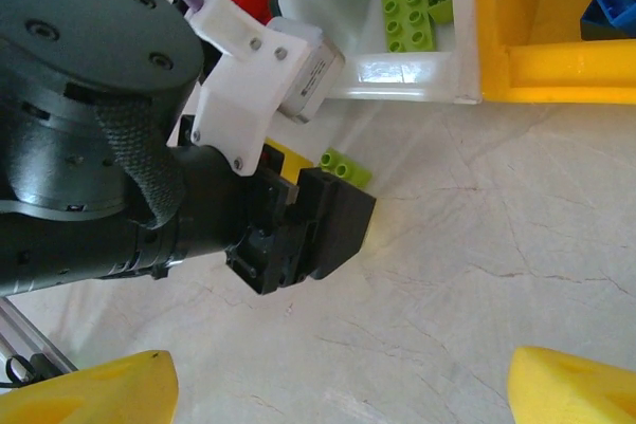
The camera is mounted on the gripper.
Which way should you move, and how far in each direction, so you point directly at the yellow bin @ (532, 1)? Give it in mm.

Right by 109mm / up by 77mm

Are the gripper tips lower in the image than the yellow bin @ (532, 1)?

Yes

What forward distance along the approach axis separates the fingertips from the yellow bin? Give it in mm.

192mm

